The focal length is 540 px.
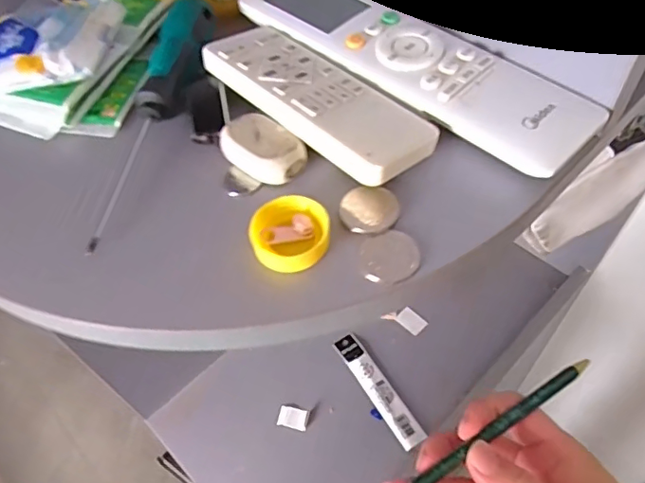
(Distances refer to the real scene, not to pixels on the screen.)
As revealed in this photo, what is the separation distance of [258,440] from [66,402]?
3.264ft

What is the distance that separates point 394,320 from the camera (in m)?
0.709

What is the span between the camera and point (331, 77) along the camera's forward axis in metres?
0.250

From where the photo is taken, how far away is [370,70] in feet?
0.828

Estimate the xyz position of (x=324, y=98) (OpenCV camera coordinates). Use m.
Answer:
(0.001, -0.063, 0.237)

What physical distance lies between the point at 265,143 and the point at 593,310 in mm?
673

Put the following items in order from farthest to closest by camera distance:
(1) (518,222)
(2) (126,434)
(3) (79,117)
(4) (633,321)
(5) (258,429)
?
(2) (126,434) > (4) (633,321) > (5) (258,429) > (3) (79,117) > (1) (518,222)

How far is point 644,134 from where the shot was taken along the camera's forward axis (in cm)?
36.5

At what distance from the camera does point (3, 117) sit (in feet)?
0.860

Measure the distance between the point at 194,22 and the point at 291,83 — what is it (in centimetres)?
7.3

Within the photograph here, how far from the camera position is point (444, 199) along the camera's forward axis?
225 millimetres

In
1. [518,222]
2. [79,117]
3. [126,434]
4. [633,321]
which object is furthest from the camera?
[126,434]

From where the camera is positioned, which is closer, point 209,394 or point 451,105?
point 451,105

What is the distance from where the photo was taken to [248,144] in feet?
0.763

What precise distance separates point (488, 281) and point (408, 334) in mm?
124

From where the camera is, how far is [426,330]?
0.692 metres

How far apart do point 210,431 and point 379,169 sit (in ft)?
1.694

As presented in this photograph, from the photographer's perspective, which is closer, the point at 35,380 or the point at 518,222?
the point at 518,222

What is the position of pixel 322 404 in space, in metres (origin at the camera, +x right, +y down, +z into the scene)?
(0.001, 0.197, 0.645)

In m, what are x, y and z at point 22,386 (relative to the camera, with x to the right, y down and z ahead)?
(-0.806, 0.391, 1.439)

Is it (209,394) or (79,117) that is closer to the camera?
(79,117)

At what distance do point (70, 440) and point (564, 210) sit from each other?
138.1cm

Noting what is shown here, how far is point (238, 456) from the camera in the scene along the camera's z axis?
0.619 meters
